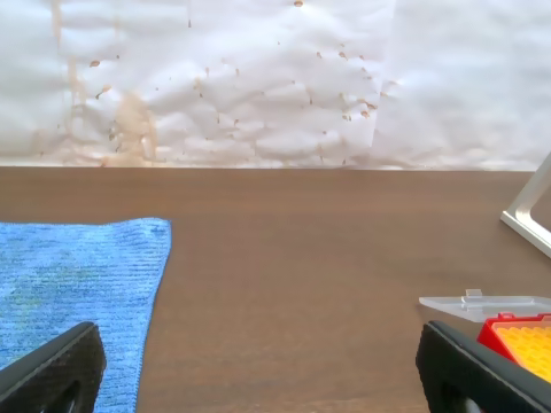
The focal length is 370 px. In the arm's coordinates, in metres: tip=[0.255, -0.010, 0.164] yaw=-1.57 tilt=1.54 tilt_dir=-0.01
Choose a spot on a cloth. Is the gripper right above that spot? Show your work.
Cloth: pixel (17, 297)
Where the gripper would land: below the picture
Offset right in the picture ≈ -0.215 m
Offset up in the picture ≈ 0.175 m
Picture right, in the arm's axes = (cos(yaw), sin(yaw)) = (cos(-1.57), sin(-1.57)) = (0.001, -1.000)
Picture up, in the arm's axes = (-sin(yaw), cos(yaw)) = (1.000, 0.001)
Move = offset right × picture right + offset up × picture up = -0.215 × (0.001, -1.000) + 0.175 × (1.000, 0.001) = (0.175, 0.215) m
Goal = tip + move = (0.255, -0.010) + (0.175, 0.215) = (0.430, 0.205) m
Distance to move = √(0.175² + 0.215²) = 0.277 m
Lined up (within 0.02 m)? 0.277 ≥ 0.02, so no
